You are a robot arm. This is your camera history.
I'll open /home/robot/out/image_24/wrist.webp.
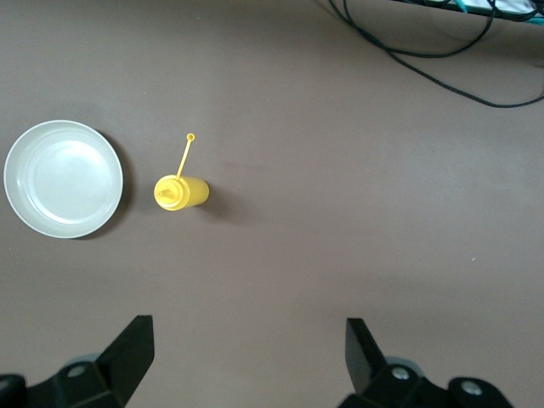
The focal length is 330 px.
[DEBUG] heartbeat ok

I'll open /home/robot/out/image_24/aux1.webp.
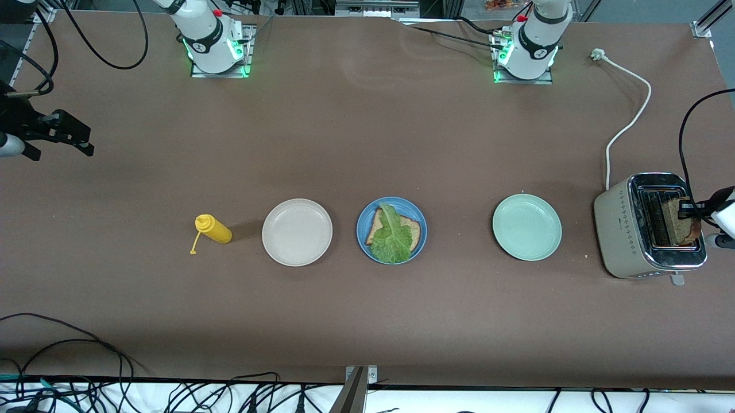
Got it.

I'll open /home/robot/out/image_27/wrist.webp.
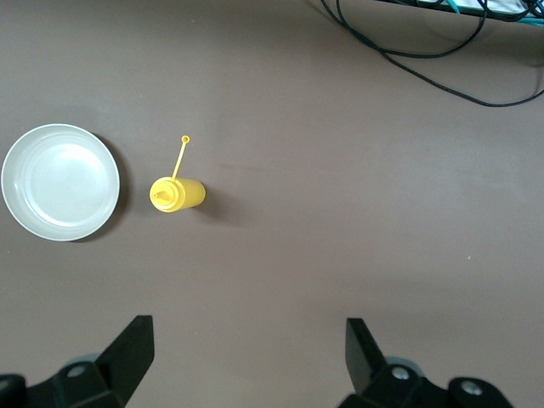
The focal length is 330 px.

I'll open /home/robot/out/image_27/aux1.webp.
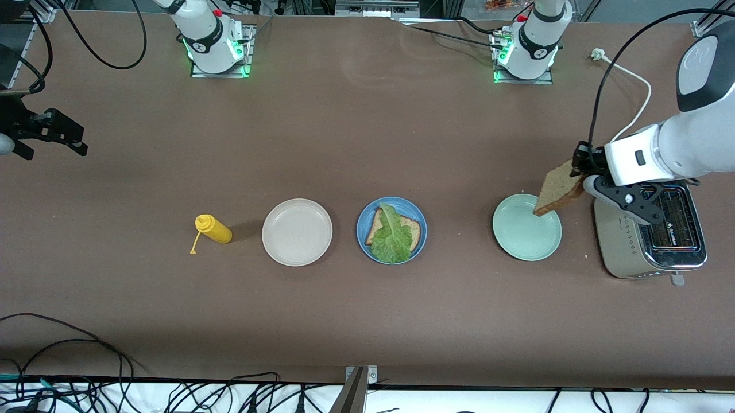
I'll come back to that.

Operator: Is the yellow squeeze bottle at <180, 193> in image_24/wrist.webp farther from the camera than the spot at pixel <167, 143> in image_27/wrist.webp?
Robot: No.
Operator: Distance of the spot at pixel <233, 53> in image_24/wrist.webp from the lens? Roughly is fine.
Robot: About 56 cm.
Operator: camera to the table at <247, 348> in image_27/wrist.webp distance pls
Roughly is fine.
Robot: About 59 cm.
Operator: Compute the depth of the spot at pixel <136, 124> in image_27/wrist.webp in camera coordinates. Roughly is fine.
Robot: About 57 cm.
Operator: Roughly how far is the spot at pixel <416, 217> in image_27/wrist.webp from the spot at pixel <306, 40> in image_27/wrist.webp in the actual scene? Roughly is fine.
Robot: About 36 cm.
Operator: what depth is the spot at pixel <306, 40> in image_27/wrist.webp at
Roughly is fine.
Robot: About 57 cm.
